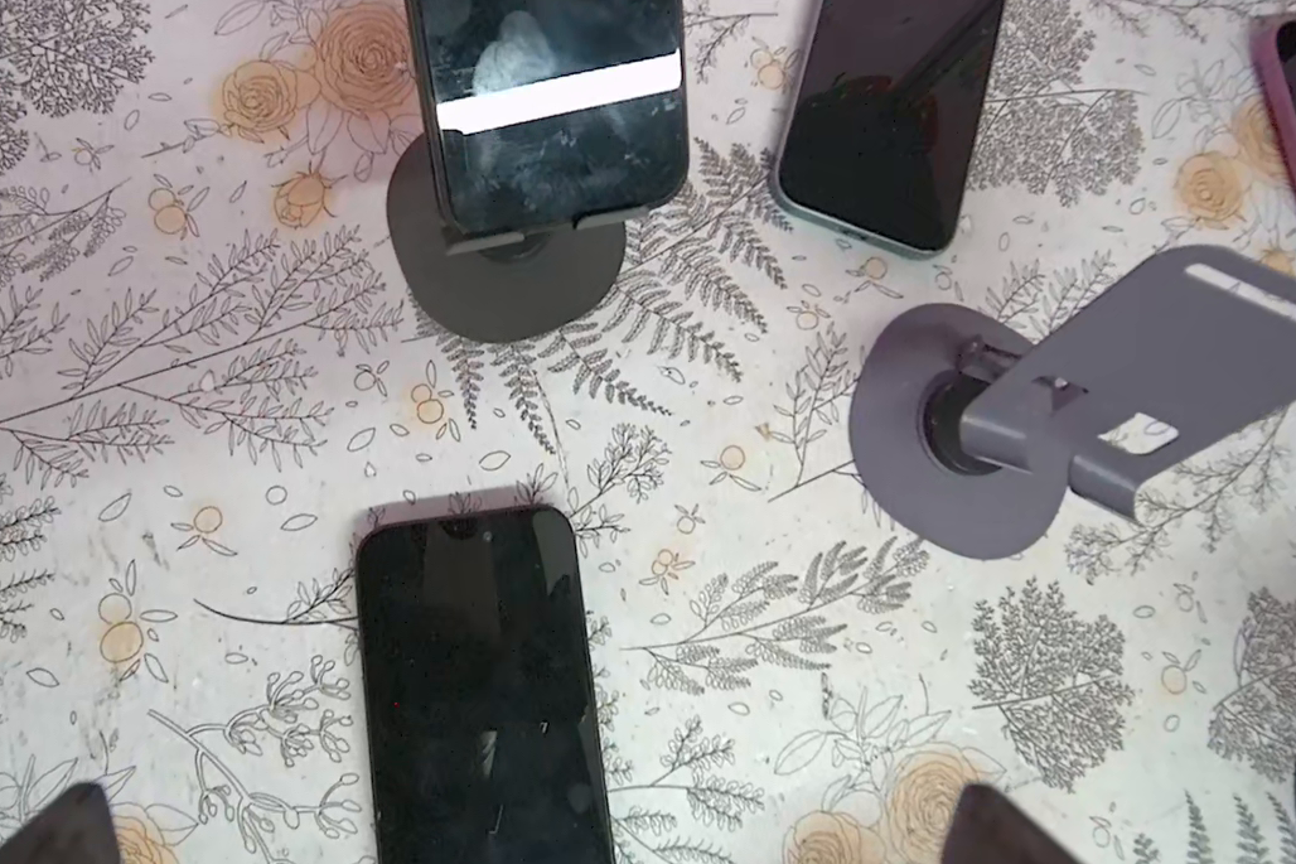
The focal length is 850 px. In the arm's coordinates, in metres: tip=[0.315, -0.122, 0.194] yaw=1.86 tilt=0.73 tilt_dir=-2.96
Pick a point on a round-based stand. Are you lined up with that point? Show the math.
Round-based stand: pixel (516, 290)
Spot straight below the gripper: (486, 659)
Gap right in the image ≈ 0.008 m
Gap up in the image ≈ 0.111 m
Image right, in the arm's axes = (cos(yaw), sin(yaw)) = (cos(1.86), sin(1.86)) = (-0.285, 0.958)
Image up, in the arm's axes = (-sin(yaw), cos(yaw)) = (-0.958, -0.285)
Move = gap right × image right + gap up × image up = 0.008 × (-0.285, 0.958) + 0.111 × (-0.958, -0.285) = (-0.109, -0.024) m
Target = tip + move = (0.315, -0.122) + (-0.109, -0.024) = (0.206, -0.146) m
Length of the move = √((-0.109)² + (-0.024)²) = 0.112 m
Lined up (within 0.02 m)? 0.112 ≥ 0.02, so no
